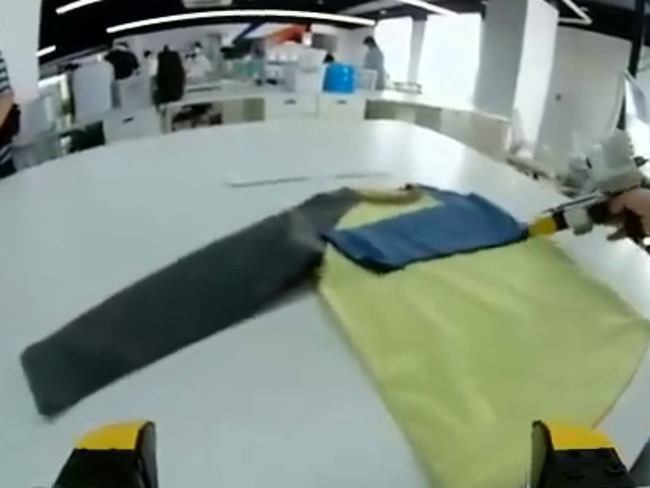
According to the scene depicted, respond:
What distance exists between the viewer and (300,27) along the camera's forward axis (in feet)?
17.422

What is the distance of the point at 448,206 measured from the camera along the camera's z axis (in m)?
0.458

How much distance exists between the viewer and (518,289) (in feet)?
0.987

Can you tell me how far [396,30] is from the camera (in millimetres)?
5251

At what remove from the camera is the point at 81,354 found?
0.196m

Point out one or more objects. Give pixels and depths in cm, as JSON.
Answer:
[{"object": "blue sleeve", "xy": [427, 225], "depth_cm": 39.1}, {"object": "garment", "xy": [452, 307], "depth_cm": 26.7}, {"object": "dark grey sleeve", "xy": [172, 301], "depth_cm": 25.6}, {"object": "white table", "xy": [141, 231], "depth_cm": 37.5}, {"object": "brown collar", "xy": [395, 195], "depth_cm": 47.1}]

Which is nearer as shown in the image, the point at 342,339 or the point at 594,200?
the point at 342,339

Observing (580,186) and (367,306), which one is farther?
(580,186)

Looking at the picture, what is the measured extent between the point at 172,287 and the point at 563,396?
1.133 ft

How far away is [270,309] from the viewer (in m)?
0.268

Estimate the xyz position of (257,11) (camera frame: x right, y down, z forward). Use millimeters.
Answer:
(-1276, -4364, 4954)

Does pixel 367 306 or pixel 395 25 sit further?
pixel 395 25

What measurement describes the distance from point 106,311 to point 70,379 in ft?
0.246

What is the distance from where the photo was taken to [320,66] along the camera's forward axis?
7.452 ft

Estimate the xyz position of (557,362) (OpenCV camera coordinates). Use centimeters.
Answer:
(20.4, 9.8, 22.4)

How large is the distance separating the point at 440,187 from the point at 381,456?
489 mm

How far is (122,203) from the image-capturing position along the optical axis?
45.4cm

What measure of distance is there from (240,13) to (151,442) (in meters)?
6.656
